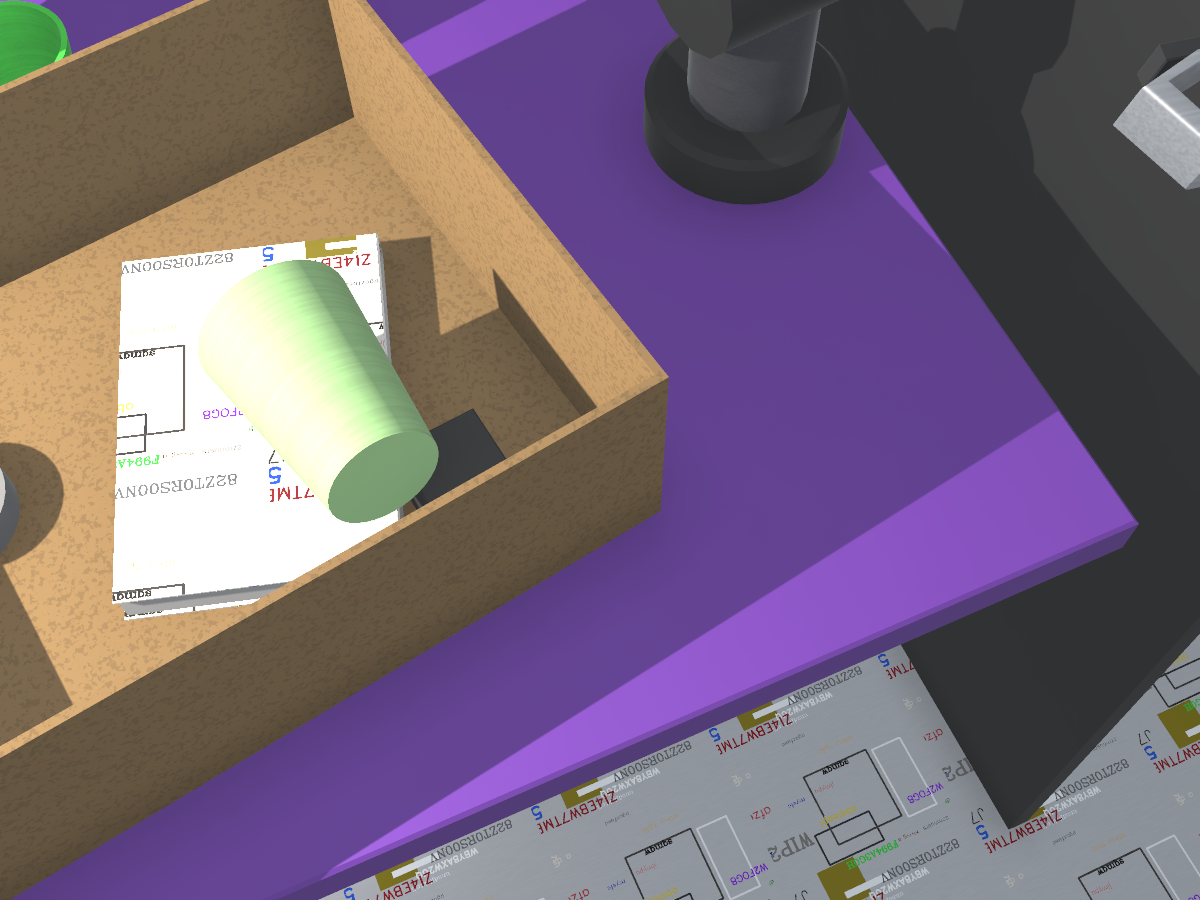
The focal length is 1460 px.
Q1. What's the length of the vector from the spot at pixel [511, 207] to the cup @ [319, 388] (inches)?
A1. Roughly 4.6 in.

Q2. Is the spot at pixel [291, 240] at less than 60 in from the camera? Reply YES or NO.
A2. YES.

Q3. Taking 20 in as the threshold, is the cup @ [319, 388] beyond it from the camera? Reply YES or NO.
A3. YES.

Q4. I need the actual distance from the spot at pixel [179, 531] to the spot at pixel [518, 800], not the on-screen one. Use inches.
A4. Roughly 7.8 in.

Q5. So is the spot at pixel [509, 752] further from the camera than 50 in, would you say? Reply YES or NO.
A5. NO.

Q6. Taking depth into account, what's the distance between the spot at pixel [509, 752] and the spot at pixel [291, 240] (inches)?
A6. Roughly 12.0 in.

